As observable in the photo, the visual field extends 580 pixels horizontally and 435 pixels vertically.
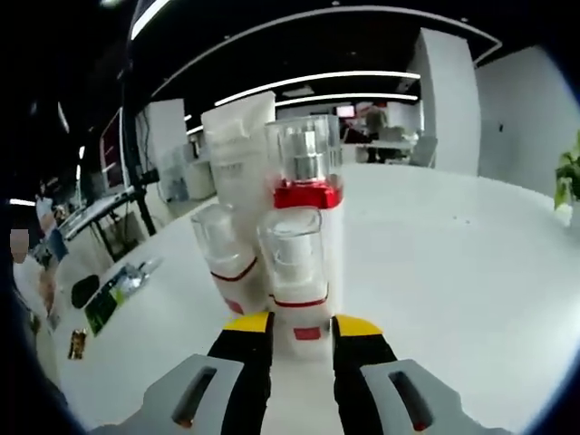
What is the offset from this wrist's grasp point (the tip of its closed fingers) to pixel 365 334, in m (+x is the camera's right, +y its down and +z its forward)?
(0.020, -0.002, -0.047)

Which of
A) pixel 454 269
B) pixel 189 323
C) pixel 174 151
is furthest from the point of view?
pixel 174 151

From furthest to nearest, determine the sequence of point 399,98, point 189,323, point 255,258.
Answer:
point 399,98
point 189,323
point 255,258

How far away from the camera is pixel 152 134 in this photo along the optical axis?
2.715 meters

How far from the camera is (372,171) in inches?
26.52

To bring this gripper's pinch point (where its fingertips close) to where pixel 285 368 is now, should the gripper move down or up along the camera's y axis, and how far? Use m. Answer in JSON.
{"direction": "down", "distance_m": 0.058}

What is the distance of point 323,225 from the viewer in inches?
3.73

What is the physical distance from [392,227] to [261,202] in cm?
25.8

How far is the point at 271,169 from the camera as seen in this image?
10.8 cm

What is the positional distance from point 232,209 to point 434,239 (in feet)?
0.947

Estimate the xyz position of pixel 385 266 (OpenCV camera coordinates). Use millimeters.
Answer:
(103, 49, 218)

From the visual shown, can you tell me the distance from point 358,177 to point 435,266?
18.39 inches

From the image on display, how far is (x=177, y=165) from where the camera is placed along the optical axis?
3064 mm

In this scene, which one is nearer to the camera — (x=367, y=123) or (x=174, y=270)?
(x=174, y=270)

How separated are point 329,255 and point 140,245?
0.475m

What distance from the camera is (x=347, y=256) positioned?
0.248 metres

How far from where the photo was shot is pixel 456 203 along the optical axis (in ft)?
1.174

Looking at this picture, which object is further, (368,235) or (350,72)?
(350,72)

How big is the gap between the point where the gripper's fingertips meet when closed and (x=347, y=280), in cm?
9.0

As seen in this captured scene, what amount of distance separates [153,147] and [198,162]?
1445 mm

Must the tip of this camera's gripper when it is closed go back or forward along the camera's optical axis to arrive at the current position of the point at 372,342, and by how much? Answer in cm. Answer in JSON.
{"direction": "back", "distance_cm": 5.4}

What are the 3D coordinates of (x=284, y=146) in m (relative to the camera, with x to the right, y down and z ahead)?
(-0.010, -0.045, 0.101)

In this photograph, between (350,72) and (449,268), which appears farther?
(350,72)

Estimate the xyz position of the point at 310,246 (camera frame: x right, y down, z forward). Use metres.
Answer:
(0.004, 0.009, 0.085)

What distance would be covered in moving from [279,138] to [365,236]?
0.226 m

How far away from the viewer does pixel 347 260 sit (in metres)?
0.239

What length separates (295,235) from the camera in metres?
0.082
